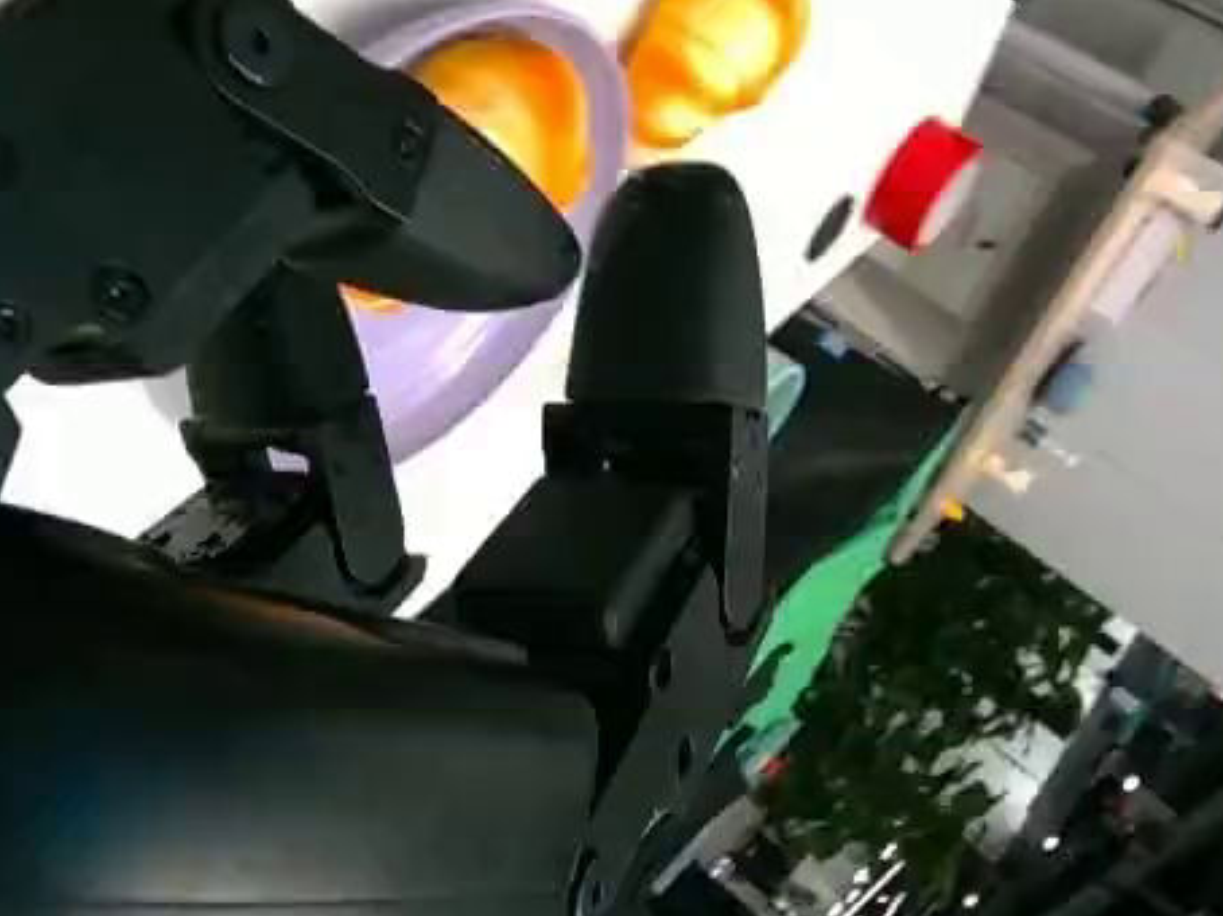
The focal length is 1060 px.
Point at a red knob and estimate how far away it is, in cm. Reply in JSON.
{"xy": [919, 181], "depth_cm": 76.8}
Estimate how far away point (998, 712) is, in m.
3.671
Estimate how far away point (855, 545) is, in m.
1.163
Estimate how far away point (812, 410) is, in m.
1.181
